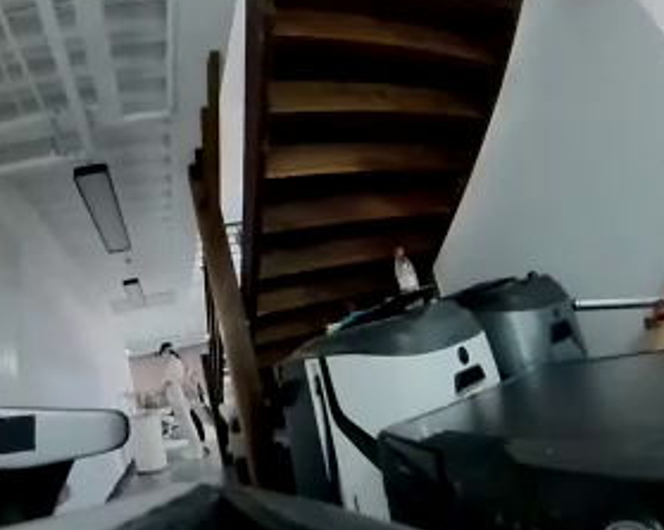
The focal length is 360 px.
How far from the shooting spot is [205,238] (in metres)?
2.046

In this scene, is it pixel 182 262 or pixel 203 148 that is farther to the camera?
pixel 182 262

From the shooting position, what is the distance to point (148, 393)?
4211 millimetres

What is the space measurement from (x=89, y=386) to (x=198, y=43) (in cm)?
291.2

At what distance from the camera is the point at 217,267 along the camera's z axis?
2006 millimetres

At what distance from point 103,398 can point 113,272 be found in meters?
1.419

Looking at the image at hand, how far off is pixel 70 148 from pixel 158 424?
12.083ft

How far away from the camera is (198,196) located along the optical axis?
2104mm

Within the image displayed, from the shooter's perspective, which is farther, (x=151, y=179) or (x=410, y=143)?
(x=151, y=179)

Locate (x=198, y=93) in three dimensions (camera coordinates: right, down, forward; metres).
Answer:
(-0.626, -0.892, 1.667)

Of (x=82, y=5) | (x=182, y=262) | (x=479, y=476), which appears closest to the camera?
(x=479, y=476)

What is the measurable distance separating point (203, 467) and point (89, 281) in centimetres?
257.4

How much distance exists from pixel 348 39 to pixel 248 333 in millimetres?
1527

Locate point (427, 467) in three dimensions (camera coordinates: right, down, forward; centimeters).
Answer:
(16.6, 31.1, 53.3)

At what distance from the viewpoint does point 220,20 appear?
1.308 meters

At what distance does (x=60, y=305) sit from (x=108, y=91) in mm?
1888

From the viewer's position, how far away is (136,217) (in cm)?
291.9

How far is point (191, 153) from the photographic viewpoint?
7.090ft

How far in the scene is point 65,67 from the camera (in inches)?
43.58

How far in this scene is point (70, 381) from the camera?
215.4 centimetres

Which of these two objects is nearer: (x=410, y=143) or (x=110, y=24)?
(x=110, y=24)

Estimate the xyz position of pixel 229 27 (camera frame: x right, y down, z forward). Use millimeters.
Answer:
(-370, -1025, 1364)

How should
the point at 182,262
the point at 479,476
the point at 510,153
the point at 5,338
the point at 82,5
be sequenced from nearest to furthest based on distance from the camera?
the point at 479,476 < the point at 82,5 < the point at 5,338 < the point at 510,153 < the point at 182,262
